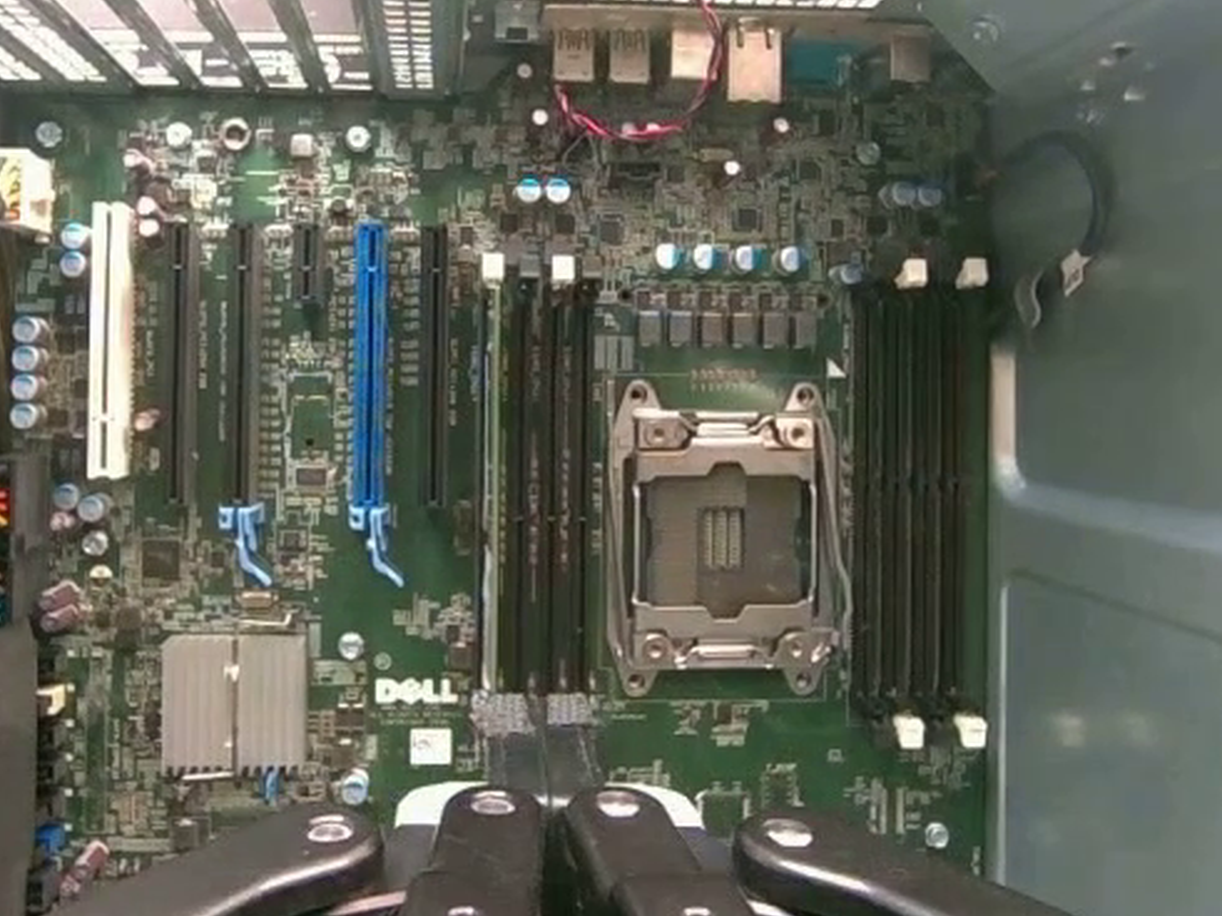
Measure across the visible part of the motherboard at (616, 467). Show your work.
Actual size ≈ 30.5 cm
Endpoints: (56, 472), (982, 464)
Size in pixels = √((982 - 56)² + (472 - 464)²) = 926 px
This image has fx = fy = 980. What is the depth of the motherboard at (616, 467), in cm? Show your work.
Distance = focal length · actual size / size in pixels = 980 · 30.5 / 926 = 32.3 cm
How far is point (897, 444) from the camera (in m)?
0.326
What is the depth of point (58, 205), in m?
0.318
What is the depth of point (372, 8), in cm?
24.2
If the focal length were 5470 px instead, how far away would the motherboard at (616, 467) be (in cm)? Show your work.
Distance = focal length · actual size / size in pixels = 5470 · 30.5 / 926 = 180.2 cm
